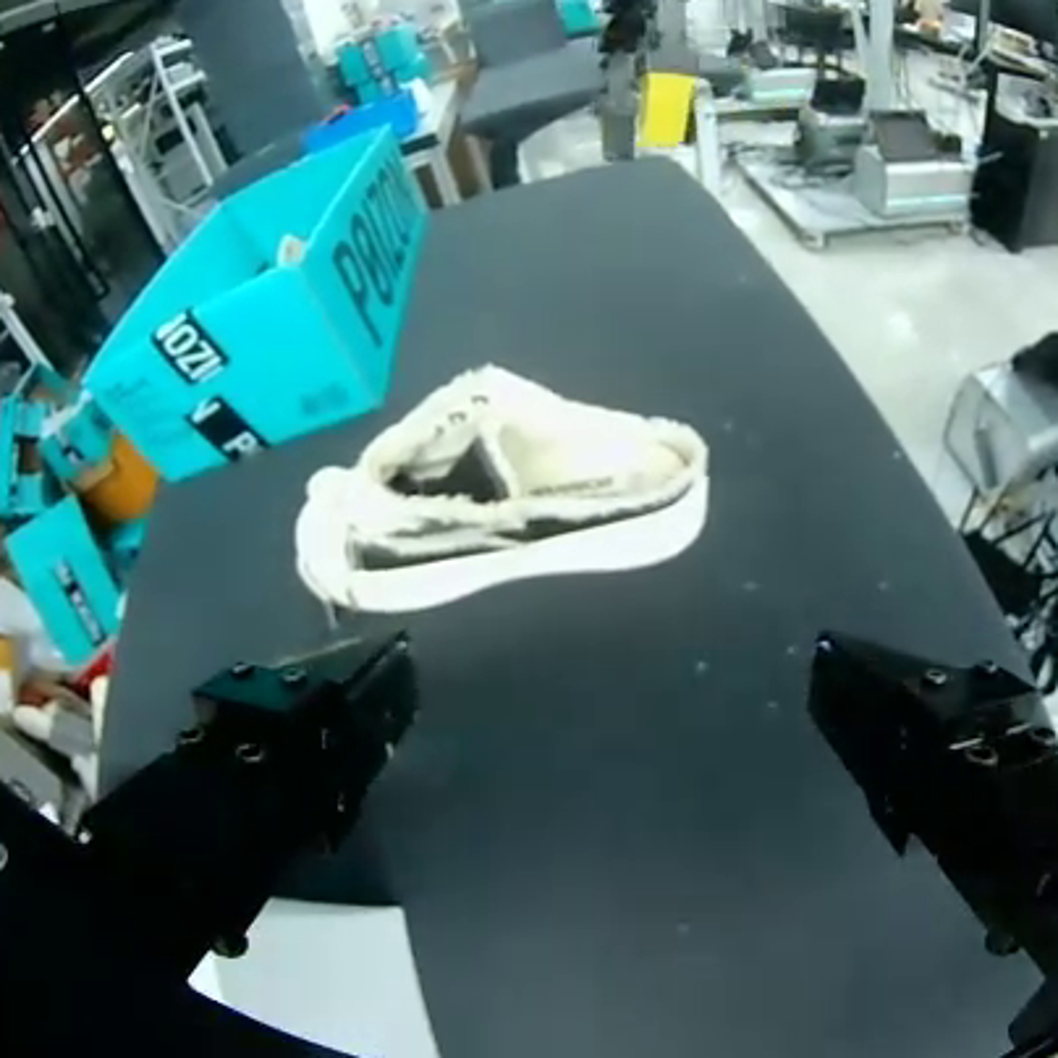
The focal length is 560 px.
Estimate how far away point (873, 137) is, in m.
1.577
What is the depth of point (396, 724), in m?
0.090
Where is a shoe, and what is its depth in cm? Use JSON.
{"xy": [504, 480], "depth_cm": 28.8}
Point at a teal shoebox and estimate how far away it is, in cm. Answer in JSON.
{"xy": [260, 341], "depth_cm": 36.9}
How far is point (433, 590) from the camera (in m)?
0.317
